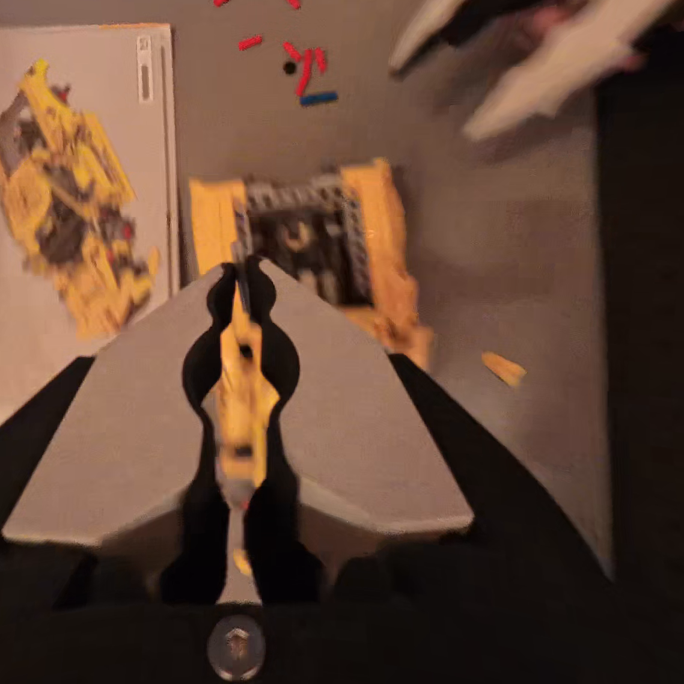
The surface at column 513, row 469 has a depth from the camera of 8.1 cm.
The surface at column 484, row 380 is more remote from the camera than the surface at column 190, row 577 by 5.4 cm.
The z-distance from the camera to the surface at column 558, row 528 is 7.4 cm.
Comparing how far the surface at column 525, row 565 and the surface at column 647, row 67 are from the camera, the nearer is the surface at column 525, row 565.
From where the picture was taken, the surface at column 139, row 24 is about 29.0 cm away.
